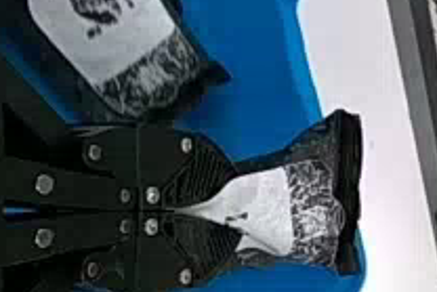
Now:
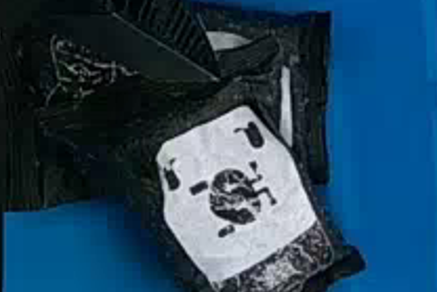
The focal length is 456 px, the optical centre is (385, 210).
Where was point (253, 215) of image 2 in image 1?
[115, 17]
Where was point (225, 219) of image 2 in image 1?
[90, 20]
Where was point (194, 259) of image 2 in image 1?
[70, 59]
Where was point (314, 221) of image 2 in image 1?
[173, 28]
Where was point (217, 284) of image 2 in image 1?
[98, 87]
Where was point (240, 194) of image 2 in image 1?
out of view
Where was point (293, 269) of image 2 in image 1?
[165, 75]
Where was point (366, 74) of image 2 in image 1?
out of view
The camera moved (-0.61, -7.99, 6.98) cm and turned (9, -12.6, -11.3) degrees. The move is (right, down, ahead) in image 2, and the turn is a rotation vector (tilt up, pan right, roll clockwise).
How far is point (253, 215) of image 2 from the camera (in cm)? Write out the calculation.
In image 1: (115, 17)
Lens distortion: small
Without the rotation = (115, 17) rotated by (-9, 12.6, 11.3) degrees = (276, 76)
Disparity in y = 76 - 215 = -139 px
Pixels from centre = 76 - 210 = -134 px
Depth = (focal length × move down - pixels from centre × move ahead) / disparity = (456 × (-7.99) - (-134) × 6.98) / (-139) = (-3643.44 - (-935.32)) / (-139) = -2708.12 / (-139) = 19.5 cm
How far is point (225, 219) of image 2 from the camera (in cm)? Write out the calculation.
In image 1: (90, 20)
Lens distortion: small
Without the rotation = (90, 20) rotated by (-9, 12.6, 11.3) degrees = (256, 77)
Disparity in y = 77 - 219 = -142 px
Pixels from centre = 77 - 210 = -133 px
Depth = (focal length × move down - pixels from centre × move ahead) / disparity = (456 × (-7.99) - (-133) × 6.98) / (-142) = (-3643.44 - (-928.34)) / (-142) = -2715.1 / (-142) = 19.1 cm
